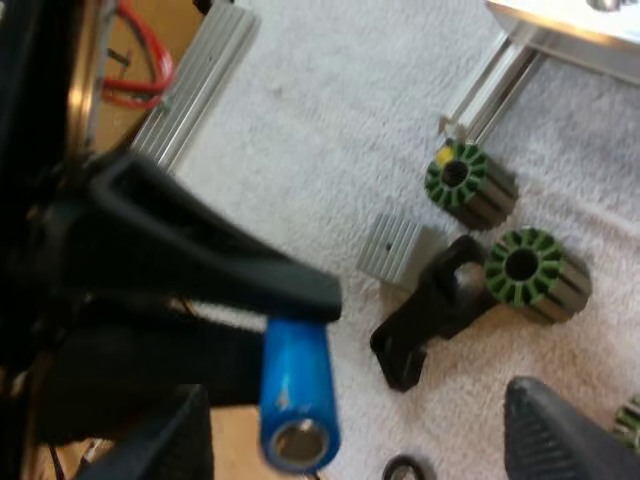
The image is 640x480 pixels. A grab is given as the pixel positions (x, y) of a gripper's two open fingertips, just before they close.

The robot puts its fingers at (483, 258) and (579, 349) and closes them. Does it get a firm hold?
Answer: Yes

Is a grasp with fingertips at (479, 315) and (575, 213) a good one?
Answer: Yes

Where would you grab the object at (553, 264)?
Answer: [[507, 329], [585, 233]]

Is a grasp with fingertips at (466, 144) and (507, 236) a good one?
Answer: Yes

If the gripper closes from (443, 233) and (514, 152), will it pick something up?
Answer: Yes

